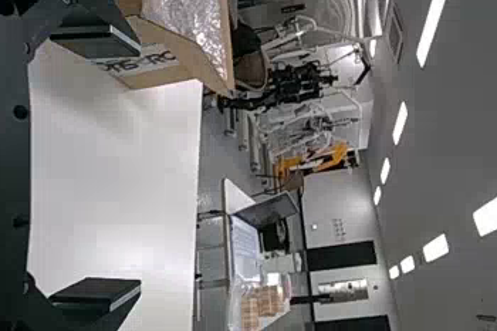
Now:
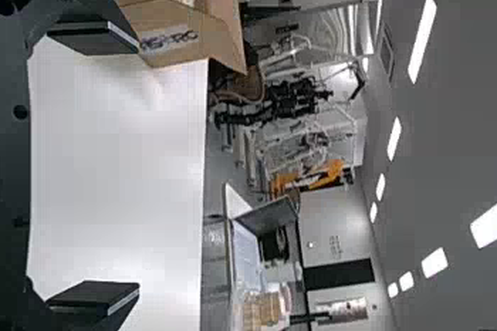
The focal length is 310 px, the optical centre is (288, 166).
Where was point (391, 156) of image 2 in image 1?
[396, 141]
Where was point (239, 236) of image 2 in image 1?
[238, 231]
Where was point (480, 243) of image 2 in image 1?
[482, 232]
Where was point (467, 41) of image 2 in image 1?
[479, 26]
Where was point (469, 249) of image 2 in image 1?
[471, 237]
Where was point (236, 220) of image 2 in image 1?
[235, 216]
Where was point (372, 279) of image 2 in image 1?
[374, 260]
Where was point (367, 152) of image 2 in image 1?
[372, 136]
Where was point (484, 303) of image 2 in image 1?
[483, 290]
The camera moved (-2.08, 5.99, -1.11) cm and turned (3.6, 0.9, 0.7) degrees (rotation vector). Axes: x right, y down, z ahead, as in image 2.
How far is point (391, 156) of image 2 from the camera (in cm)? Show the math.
Match in image 1: (396, 141)
Lens distortion: small
Corrected for the turn = (396, 141) rotated by (-3.6, -0.9, -0.7) degrees = (390, 159)
Shift in y = 159 - 156 = 3 px, too small to triangulate
Estimated depth ≈ 647.6 cm
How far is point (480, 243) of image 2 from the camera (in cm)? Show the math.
Match in image 1: (482, 232)
Lens distortion: small
Corrected for the turn = (482, 232) rotated by (-3.6, -0.9, -0.7) degrees = (479, 250)
Shift in y = 250 - 243 = 7 px, too small to triangulate
Estimated depth ≈ 331.1 cm
